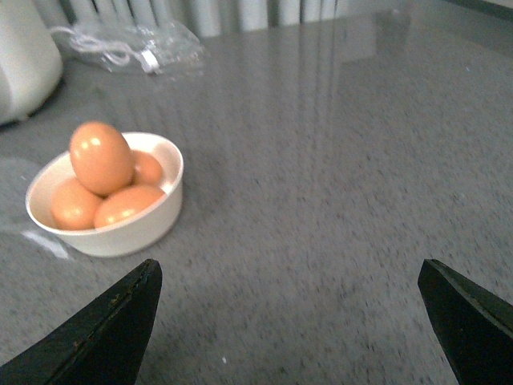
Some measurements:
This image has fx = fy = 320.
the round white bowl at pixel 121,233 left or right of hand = left
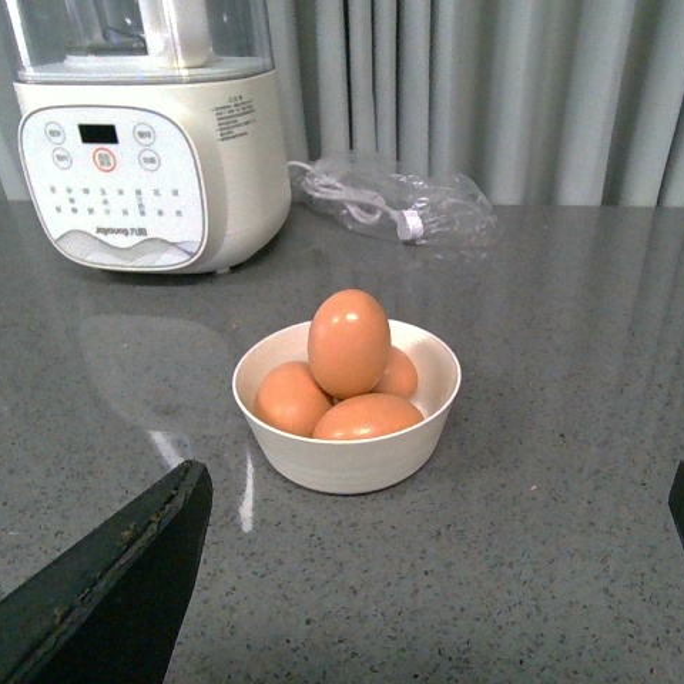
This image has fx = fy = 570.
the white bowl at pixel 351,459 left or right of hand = left
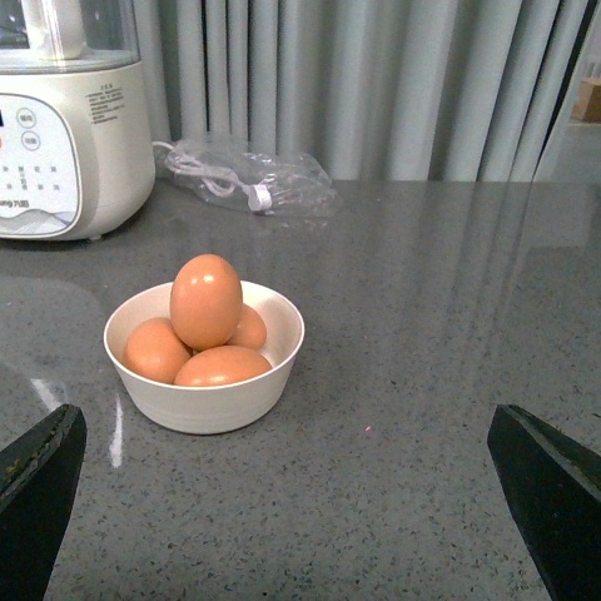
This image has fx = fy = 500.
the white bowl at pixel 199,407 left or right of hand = left
